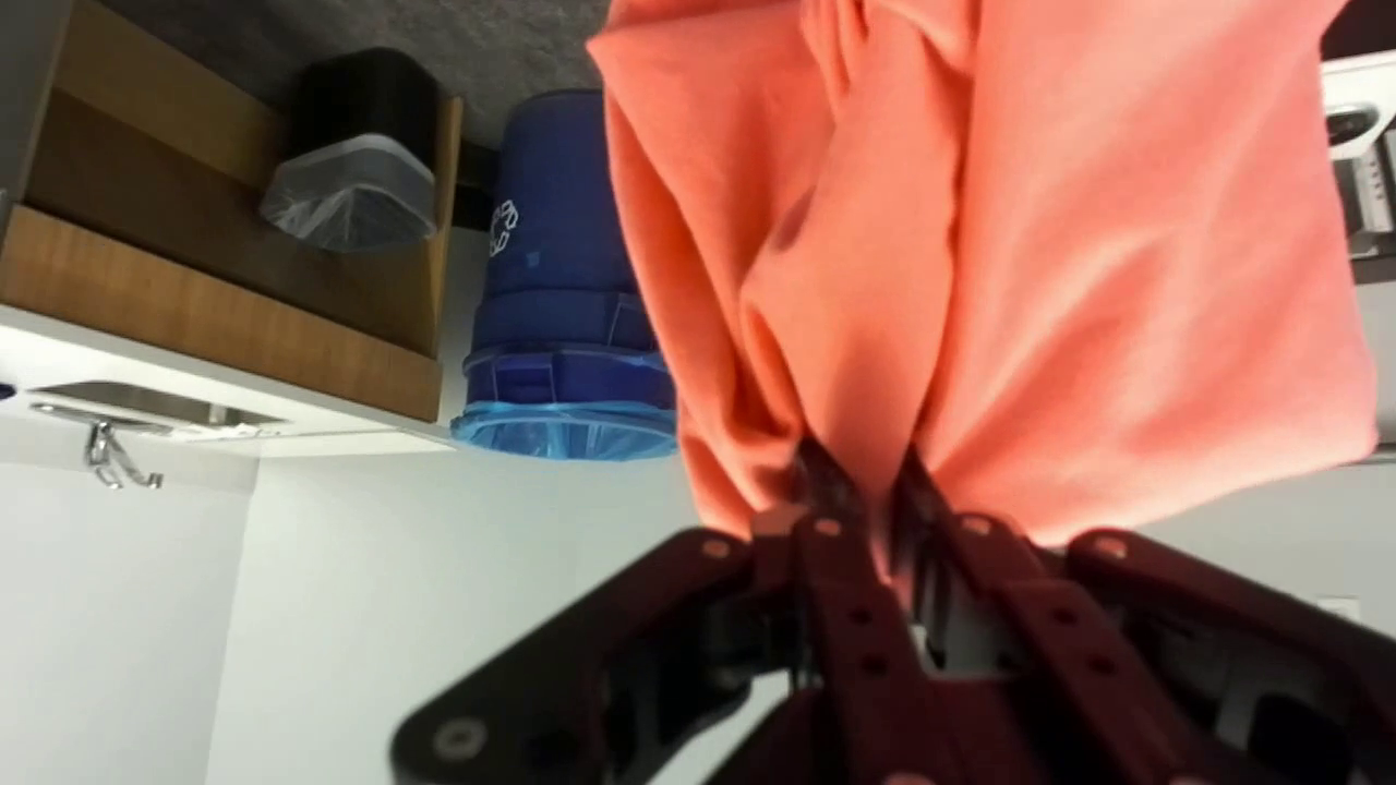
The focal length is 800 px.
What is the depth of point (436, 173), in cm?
214.6
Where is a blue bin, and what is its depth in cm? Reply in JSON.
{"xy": [566, 272], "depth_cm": 195.0}
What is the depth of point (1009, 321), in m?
0.165
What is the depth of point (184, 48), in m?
1.985
